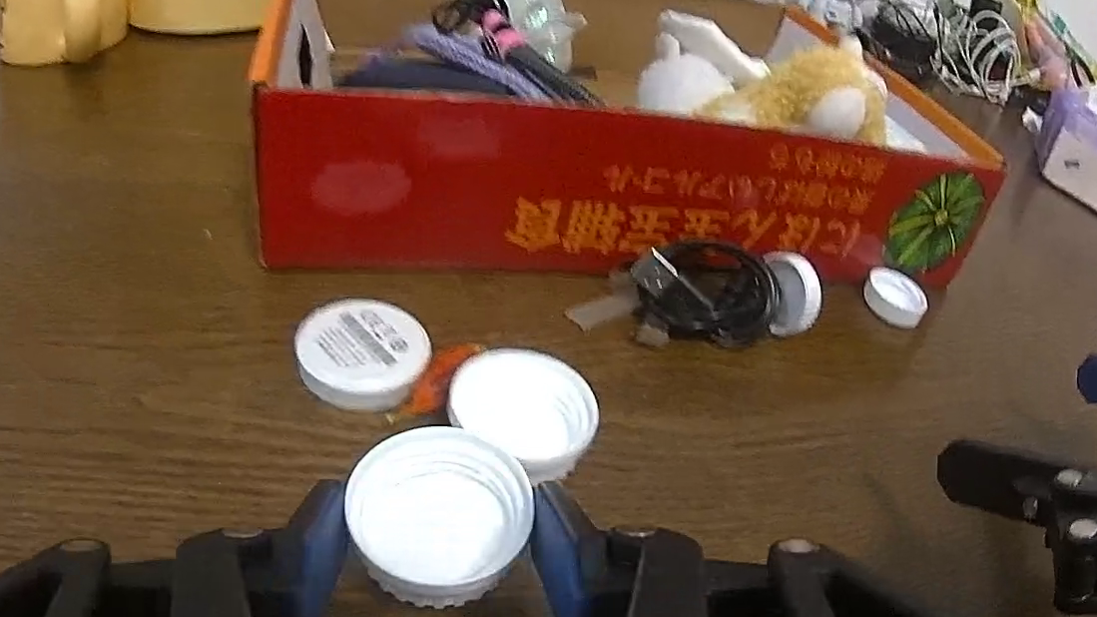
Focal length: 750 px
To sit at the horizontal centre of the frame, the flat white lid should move right.
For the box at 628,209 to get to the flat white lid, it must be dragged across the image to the left.
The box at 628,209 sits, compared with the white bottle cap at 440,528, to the right in the photo.
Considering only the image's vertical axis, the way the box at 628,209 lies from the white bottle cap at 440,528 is up.
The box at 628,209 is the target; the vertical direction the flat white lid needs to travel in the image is up.
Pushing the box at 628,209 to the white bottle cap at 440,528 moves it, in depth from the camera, closer
